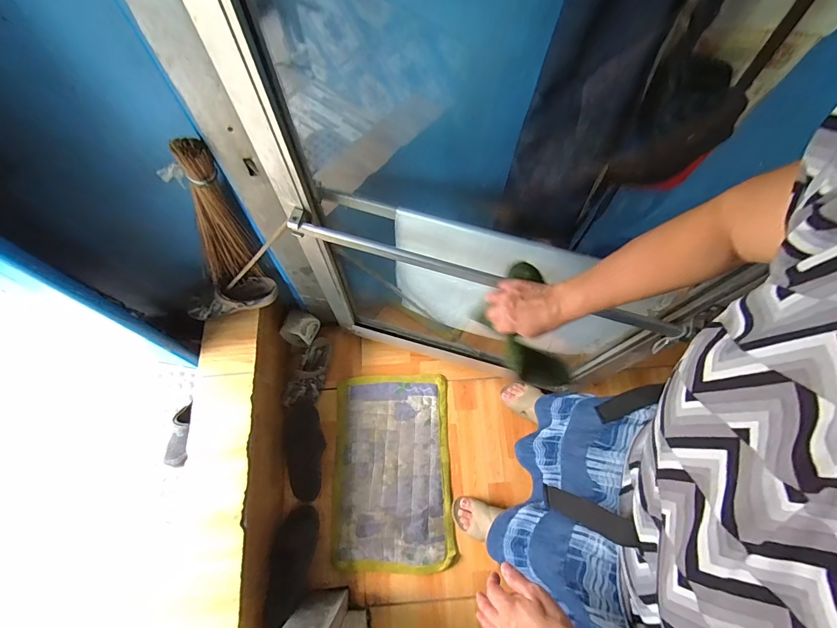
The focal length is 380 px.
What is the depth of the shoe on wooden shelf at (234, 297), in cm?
105.8
